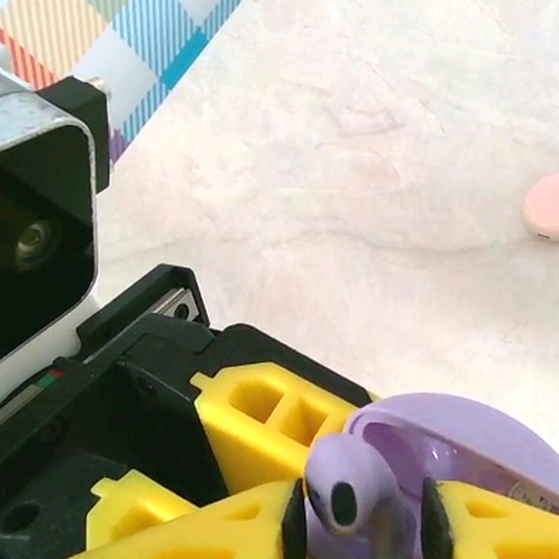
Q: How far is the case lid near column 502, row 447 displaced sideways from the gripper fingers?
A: right 2.5 cm
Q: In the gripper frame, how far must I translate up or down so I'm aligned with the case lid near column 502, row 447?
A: up 0.6 cm
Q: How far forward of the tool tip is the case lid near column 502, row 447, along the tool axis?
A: 0.9 cm
